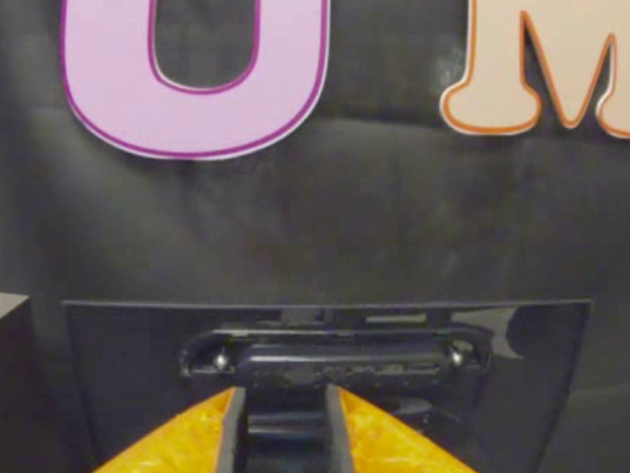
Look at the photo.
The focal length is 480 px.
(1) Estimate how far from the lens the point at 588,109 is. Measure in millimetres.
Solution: 424 mm
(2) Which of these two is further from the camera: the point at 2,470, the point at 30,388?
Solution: The point at 30,388
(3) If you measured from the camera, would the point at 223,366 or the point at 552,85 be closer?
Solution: The point at 223,366
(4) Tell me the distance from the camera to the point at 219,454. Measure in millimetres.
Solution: 104 mm
